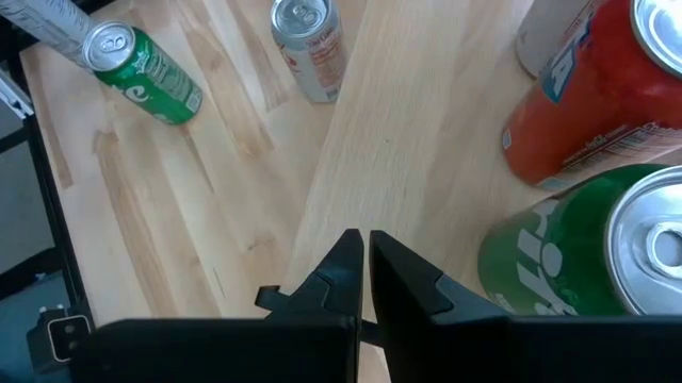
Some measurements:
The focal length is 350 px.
To move the Diet Coke can at (x=306, y=25) onto the spot of the green can at (x=129, y=62) by the shortest path, which way does it go in the image, left or right? left
Within the frame, could more equal-width items be lined up side by side to the right of the green can at (x=129, y=62) than to its left? yes
If the Diet Coke can at (x=306, y=25) is pushed straight away from the red can at (x=595, y=121), which way does the Diet Coke can at (x=306, y=25) slide in the image, left or right? left
Would the red can at (x=595, y=121) need a longer hook than the Diet Coke can at (x=306, y=25) to pull it in to the camera? no
Suppose both were swapped for identical balls at the same spots. Which ball would appear larger, the red can at (x=595, y=121) or the green can at (x=129, y=62)? the red can
Measuring x from the photo's centre, increasing to the left, is the red can at (x=595, y=121)'s horizontal error positive or negative? negative
